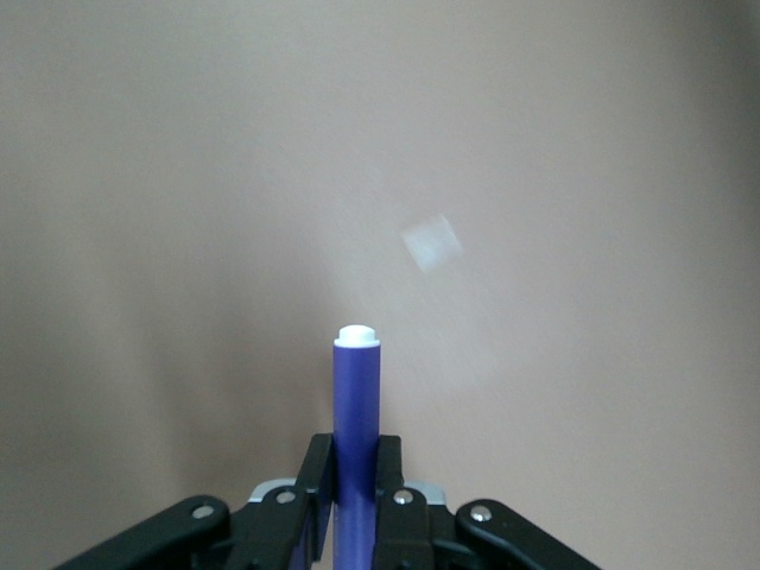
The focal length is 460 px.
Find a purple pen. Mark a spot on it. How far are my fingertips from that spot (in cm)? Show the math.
Where the fingertips would meet: at (354, 464), depth ≈ 16.4 cm
Purple pen: at (358, 347), depth ≈ 15.1 cm
Forward = object depth - fingertip depth = 15.1 - 16.4 = -1.3 cm
Right of the fingertips ≈ 0.2 cm
Down from the fingertips ≈ -4.4 cm
Distance = √(forward² + right² + down²) = √((-1.3)² + 0.2² + (-4.4)²) = 4.6 cm
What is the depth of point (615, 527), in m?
0.283
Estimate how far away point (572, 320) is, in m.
0.286
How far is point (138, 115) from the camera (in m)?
0.277
